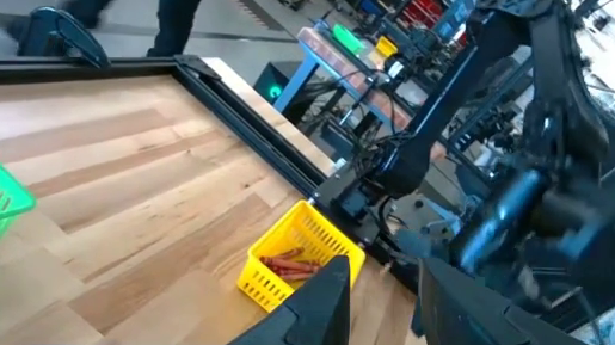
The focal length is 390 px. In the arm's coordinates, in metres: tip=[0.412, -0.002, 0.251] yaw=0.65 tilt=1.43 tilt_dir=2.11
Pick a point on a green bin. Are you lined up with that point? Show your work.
Green bin: pixel (1, 199)
Spot straight below the gripper: below the picture
Offset right in the picture ≈ -0.172 m
Offset up in the picture ≈ 0.156 m
Picture right, in the arm's axes = (cos(yaw), sin(yaw)) = (cos(0.65), sin(0.65)) = (0.796, 0.605)
Picture up, in the arm's axes = (-sin(yaw), cos(yaw)) = (-0.605, 0.796)
Move = offset right * picture right + offset up * picture up = -0.172 * (0.796, 0.605) + 0.156 * (-0.605, 0.796) = (-0.231, 0.020) m
Target = tip + move = (0.412, -0.002) + (-0.231, 0.020) = (0.181, 0.018) m
Distance to move = sqrt((-0.231)^2 + 0.020^2) = 0.232 m
Lined up (within 0.02 m)? 0.232 >= 0.02, so no
